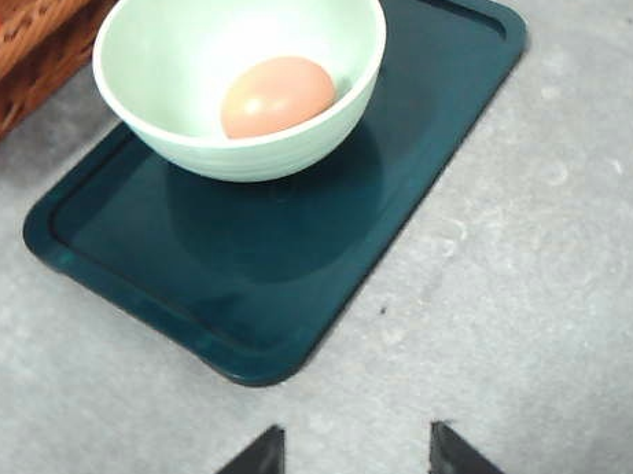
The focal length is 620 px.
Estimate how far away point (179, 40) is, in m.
0.324
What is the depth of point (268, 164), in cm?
27.5
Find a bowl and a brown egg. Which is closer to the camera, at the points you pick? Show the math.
Bowl: pixel (192, 28), depth ≈ 32.6 cm
Brown egg: pixel (283, 91), depth ≈ 29.0 cm
Comparison: 29.0 < 32.6
Answer: brown egg
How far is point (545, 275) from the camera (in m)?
0.291
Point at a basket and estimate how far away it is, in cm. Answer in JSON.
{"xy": [51, 8], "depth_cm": 30.2}
